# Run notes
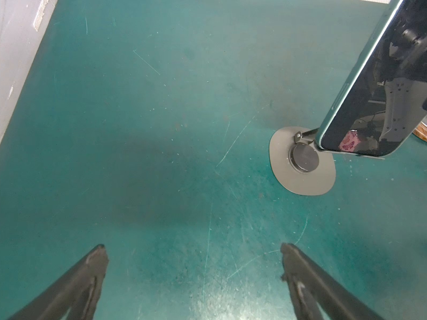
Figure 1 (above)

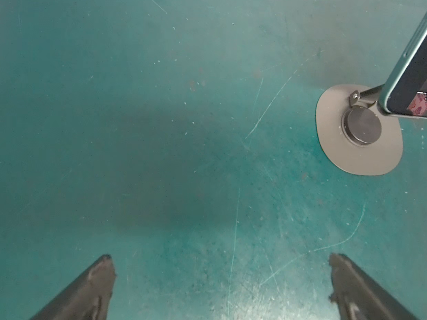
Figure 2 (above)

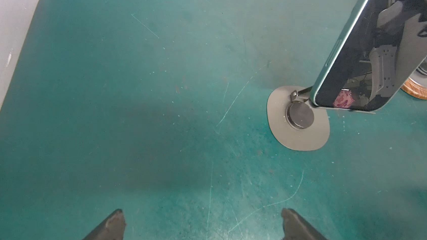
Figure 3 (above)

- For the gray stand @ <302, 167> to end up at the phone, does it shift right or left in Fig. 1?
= right
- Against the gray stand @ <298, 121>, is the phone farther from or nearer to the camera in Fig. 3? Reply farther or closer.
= closer
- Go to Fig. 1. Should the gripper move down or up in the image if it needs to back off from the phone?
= down
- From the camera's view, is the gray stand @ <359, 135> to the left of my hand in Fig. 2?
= no
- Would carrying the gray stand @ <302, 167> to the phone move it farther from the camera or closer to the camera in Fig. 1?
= closer
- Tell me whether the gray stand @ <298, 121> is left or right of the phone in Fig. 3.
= left
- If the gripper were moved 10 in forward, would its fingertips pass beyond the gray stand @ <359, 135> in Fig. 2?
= yes
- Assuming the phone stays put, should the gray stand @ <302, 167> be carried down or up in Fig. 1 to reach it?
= up
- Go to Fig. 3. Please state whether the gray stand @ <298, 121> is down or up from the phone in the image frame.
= down
